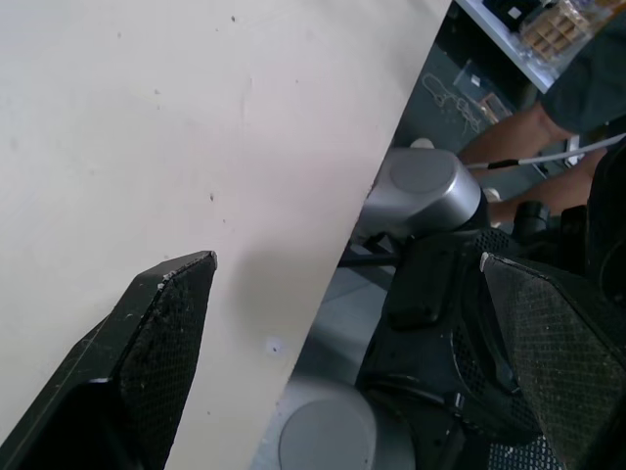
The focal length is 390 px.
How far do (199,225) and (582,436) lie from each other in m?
0.103

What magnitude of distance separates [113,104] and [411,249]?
0.919 ft

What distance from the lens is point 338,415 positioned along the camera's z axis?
0.243 metres

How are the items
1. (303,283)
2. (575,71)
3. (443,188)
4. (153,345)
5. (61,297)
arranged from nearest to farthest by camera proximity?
(153,345)
(61,297)
(303,283)
(443,188)
(575,71)

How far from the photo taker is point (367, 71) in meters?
0.177

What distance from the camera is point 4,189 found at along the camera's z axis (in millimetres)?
97

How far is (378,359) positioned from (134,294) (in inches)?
9.71

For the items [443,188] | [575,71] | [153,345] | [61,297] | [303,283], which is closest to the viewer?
[153,345]

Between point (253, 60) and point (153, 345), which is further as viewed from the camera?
point (253, 60)

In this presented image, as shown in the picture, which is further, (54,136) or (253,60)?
(253,60)

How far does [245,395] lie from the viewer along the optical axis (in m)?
0.108

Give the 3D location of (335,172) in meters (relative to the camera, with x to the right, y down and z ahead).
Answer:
(0.009, -0.025, 0.150)

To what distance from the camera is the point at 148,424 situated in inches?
2.53

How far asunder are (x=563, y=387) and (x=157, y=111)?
0.128 m

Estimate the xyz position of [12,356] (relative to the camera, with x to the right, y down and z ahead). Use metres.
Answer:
(-0.069, 0.027, 0.087)

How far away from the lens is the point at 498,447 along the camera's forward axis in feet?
0.833

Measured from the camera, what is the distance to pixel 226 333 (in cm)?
11.1

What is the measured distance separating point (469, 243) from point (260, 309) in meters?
0.217

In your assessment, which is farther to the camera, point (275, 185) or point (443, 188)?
point (443, 188)

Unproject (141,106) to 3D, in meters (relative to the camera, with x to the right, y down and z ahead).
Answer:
(-0.054, -0.041, 0.121)

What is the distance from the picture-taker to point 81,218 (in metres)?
0.103

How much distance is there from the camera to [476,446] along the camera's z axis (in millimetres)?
253

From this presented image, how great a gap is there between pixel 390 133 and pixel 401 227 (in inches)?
8.25
